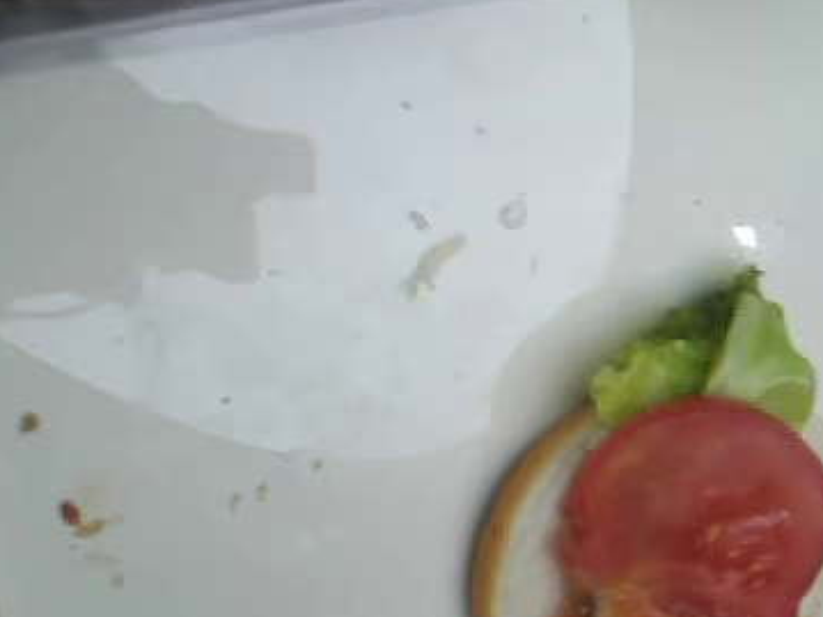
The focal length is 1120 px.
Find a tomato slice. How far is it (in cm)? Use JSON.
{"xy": [700, 512], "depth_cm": 23.1}
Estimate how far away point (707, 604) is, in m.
0.24
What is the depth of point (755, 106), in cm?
22.7
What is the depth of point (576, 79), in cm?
21.4
